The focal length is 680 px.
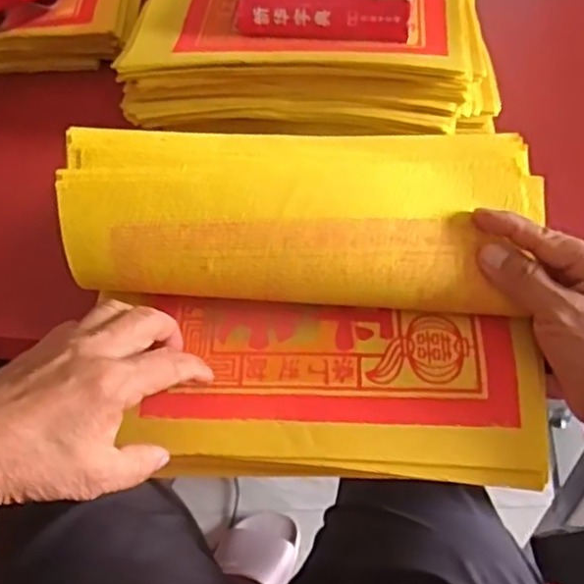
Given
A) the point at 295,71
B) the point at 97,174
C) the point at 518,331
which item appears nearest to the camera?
the point at 97,174

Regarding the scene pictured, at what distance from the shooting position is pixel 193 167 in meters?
0.366

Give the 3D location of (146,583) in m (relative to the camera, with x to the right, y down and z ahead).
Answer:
(-0.102, 0.205, 0.470)

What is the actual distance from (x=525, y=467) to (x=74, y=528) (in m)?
0.321

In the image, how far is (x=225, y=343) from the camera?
1.307 ft

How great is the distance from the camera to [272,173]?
1.220 feet

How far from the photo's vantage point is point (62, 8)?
2.066ft

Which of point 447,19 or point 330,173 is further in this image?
point 447,19

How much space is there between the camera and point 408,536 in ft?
1.618

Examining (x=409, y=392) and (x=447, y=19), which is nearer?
(x=409, y=392)

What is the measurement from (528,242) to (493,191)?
1.49 inches

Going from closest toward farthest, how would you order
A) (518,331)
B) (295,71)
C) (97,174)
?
1. (97,174)
2. (518,331)
3. (295,71)

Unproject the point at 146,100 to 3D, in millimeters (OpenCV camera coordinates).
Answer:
(-115, -151, 528)

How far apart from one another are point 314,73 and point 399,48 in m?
0.068

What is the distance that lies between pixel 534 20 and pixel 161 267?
0.520m

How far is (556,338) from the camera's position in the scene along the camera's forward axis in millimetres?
354

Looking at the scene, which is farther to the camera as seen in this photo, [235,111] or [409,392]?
[235,111]

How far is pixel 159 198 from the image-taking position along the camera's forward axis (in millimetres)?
361

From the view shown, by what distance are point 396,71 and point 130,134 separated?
0.224 m

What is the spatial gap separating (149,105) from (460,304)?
0.295m

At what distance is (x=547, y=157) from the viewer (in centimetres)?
55.2

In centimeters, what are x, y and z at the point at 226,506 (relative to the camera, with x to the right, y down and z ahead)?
(-9.3, 30.2, 94.5)

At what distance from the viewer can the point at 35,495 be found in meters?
0.297
